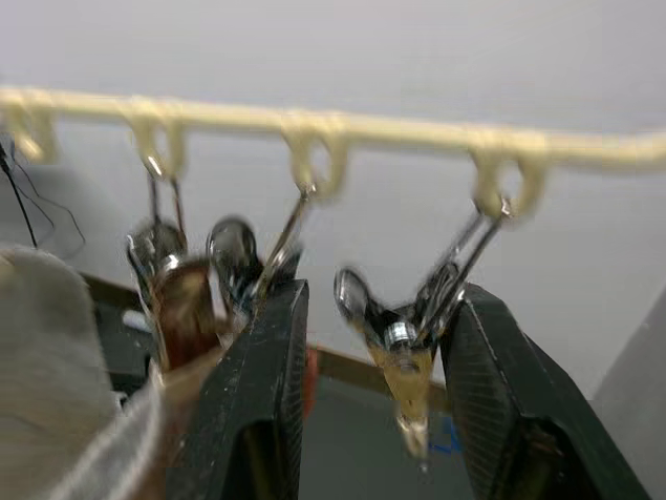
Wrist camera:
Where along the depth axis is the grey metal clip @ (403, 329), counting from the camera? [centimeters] 8.4
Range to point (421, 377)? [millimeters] 92
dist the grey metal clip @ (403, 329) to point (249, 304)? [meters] 0.039
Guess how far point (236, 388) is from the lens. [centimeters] 6.4
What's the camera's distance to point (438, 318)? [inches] 3.3
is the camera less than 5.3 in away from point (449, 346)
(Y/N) Y
